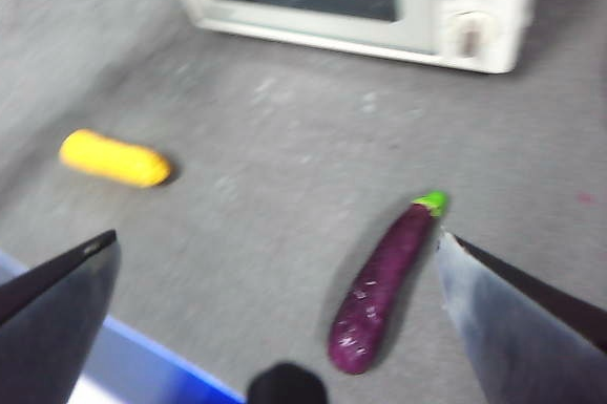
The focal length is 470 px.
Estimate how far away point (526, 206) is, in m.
0.39
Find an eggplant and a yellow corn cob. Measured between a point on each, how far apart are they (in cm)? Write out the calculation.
Eggplant: pixel (362, 317), depth: about 34.0 cm
Yellow corn cob: pixel (87, 151), depth: about 50.7 cm
Offset across the image: about 29.0 cm
Depth offset = 50.7 - 34.0 = 16.7 cm
Distance = sqrt(offset across the image^2 + depth offset^2) = sqrt(29.0^2 + 16.7^2) = 33.5 cm
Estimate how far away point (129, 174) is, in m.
0.49
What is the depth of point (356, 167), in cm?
45.4
